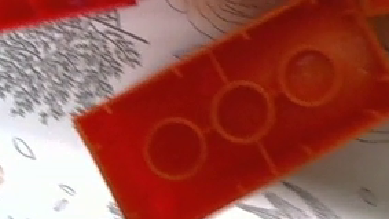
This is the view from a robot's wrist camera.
| distance camera to the long orange-red brick seen at (x=238, y=117) | 11.4 cm |
| breadth of the long orange-red brick seen at (x=238, y=117) | 3.1 cm |
| the long orange-red brick seen at (x=238, y=117) estimated length | 6.3 cm |
